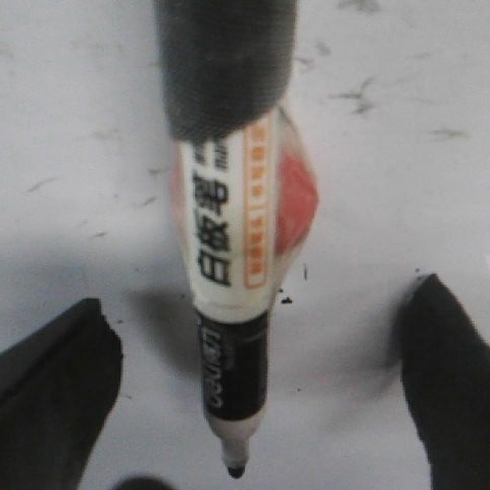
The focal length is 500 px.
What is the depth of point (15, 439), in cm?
7.5
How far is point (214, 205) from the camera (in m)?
0.079
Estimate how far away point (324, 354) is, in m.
0.132
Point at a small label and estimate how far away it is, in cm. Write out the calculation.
Pixel: (233, 347)
Opposite edges: (202, 366), (266, 366)
Span in pixels = 266 − 202 = 64 px
Actual span ≈ 1.3 cm
Depth = focal length × actual span ÷ span in pixels = 500 × 1.3 ÷ 64 = 10.2 cm
